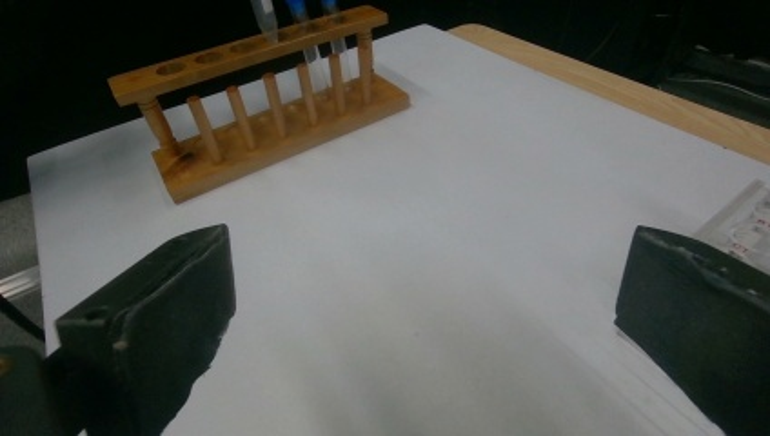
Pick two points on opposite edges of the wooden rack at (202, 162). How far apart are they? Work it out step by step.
Real span: about 10.5 cm
Edge pixels: (244, 39), (280, 159)
Span in pixels = sqrt((280 - 244)^2 + (159 - 39)^2) = 125 px
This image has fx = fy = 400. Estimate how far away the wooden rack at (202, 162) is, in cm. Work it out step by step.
Depth = focal length * real span / span in pixels = 400 * 10.5 / 125 = 33.6 cm
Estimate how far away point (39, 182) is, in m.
0.358
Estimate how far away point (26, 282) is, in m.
1.058
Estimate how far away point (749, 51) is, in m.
1.654
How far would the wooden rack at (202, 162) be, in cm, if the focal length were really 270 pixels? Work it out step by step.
Depth = focal length * real span / span in pixels = 270 * 10.5 / 125 = 22.7 cm
